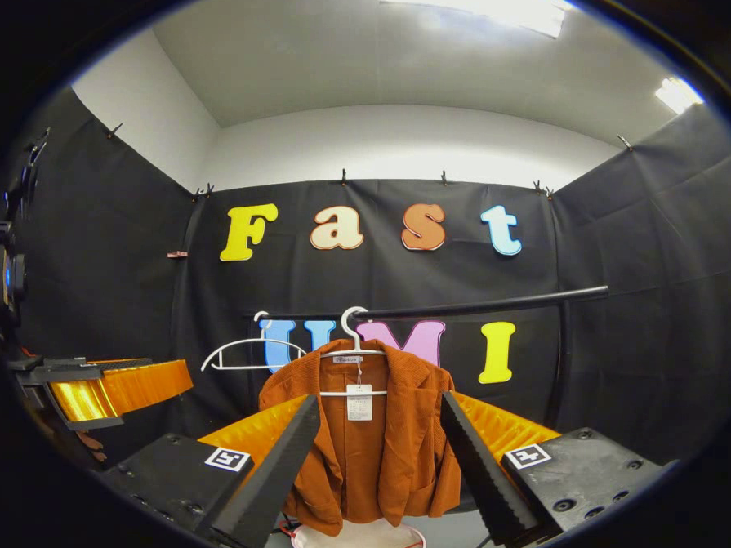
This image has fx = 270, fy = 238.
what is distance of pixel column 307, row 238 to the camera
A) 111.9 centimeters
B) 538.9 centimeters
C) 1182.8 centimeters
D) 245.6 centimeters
A)
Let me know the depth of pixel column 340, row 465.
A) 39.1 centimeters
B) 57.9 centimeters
A)
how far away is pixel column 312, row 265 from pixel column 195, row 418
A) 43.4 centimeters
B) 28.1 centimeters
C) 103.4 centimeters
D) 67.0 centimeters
C)
